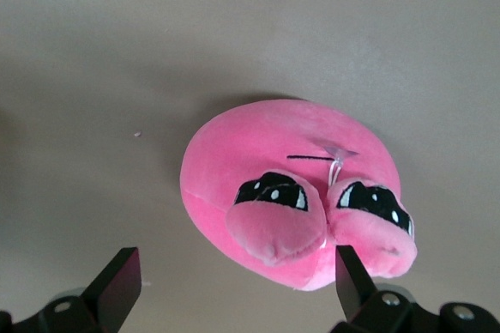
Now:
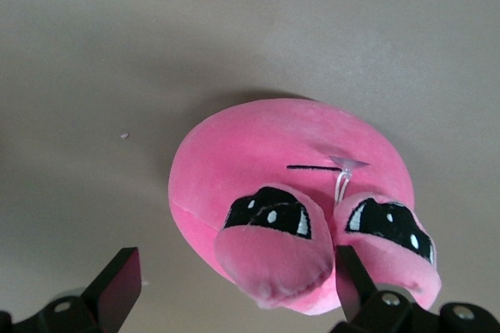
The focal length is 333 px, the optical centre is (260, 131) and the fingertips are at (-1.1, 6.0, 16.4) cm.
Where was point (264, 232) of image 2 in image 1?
[269, 205]
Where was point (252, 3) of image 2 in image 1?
[255, 15]
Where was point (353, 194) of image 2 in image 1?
[344, 179]
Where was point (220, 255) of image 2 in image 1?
[232, 225]
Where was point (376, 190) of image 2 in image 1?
[364, 176]
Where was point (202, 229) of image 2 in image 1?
[212, 213]
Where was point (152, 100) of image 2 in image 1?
[163, 102]
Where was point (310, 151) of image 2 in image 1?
[307, 144]
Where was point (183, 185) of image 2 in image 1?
[195, 174]
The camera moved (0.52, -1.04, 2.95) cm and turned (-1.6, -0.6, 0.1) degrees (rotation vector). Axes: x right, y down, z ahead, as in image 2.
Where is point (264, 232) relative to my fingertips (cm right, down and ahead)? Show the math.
In image 1: (269, 205)
Lens distortion: small
Corrected for the turn = (269, 205) rotated by (1.6, 0.6, -0.1) degrees = (273, 195)
Parallax in y = 195 - 232 = -37 px
Pixels from centre = 195 - 131 = 64 px
Depth = (focal length * move down - pixels from centre * move ahead) / parallax = (333 * (-1.04) - 64 * 2.95) / (-37) = (-346.32 - 188.8) / (-37) = -535.12 / (-37) = 14.5 cm
Right of the camera = (x - centre x) * depth / focal length = (264 - 260) * 14.5 / 333 = 0.2 cm
Down from the camera = (y - centre y) * depth / focal length = (232 - 131) * 14.5 / 333 = 4.4 cm
From the fingertips = (right, down, depth) - fingertips = (0.2, 4.4, 14.5) - (-1.1, 6.0, 16.4) = (1.3, -1.6, -1.9) cm
Would closing now pinch that exact spot? maybe
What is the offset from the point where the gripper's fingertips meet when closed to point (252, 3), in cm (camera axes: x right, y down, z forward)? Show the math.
In image 1: (255, 15)
Lens distortion: small
Corrected for the turn = (255, 15) rotated by (1.6, 0.6, -0.1) degrees = (258, 4)
Parallax in x = 258 - 252 = 6 px, too small to triangulate
Estimated depth: about 29.3 cm
Right of the camera = (x - centre x) * depth / focal length = (252 - 260) * 29.3 / 333 = -0.7 cm
Down from the camera = (y - centre y) * depth / focal length = (3 - 131) * 29.3 / 333 = -11.3 cm
From the fingertips = (right, down, depth) - fingertips = (-0.7, -11.3, 29.3) - (-1.1, 6.0, 16.4) = (0.4, -17.3, 12.9) cm
Would closing now pinch that exact spot? no
